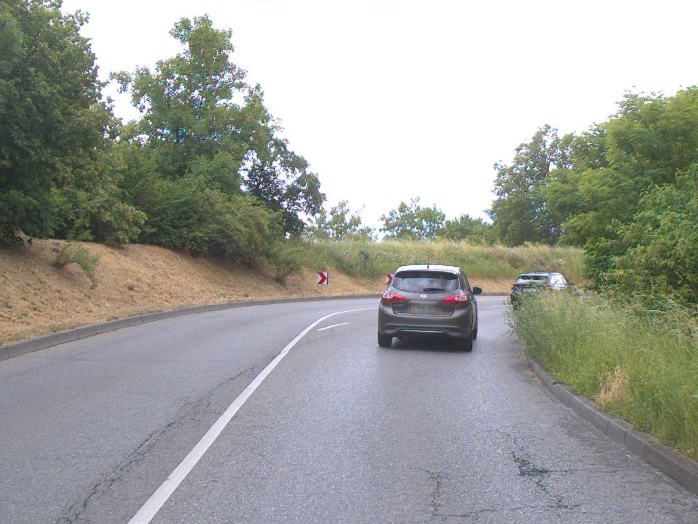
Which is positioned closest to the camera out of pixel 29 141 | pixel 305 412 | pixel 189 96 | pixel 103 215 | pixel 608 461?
pixel 608 461

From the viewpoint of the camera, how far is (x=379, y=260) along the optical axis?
1907 inches

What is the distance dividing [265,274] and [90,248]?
39.1 ft

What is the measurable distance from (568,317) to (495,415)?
366cm

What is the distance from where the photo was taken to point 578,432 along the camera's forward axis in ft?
26.2

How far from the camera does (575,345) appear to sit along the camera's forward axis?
1073cm

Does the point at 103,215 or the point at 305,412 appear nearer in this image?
the point at 305,412

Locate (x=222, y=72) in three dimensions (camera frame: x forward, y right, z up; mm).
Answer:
(41261, -6168, 8787)

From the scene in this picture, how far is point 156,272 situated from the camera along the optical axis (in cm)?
2801

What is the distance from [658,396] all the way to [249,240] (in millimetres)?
28565

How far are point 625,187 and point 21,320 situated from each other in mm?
11884

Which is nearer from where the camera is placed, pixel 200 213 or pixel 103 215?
pixel 103 215

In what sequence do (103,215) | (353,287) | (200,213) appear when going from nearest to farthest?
(103,215), (200,213), (353,287)

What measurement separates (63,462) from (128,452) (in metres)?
0.53

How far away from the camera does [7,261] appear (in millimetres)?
20227

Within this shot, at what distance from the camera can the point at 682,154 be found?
16.4 metres

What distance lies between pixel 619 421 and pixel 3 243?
1779 cm

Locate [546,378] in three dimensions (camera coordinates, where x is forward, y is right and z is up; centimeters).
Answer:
(1158, 272, -153)

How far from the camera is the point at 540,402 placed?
963 cm

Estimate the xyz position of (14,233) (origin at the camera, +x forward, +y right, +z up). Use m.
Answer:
(21.53, -8.40, 0.67)

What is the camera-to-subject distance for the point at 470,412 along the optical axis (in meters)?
8.97

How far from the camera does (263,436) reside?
24.3ft

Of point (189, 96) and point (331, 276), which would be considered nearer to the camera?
point (189, 96)
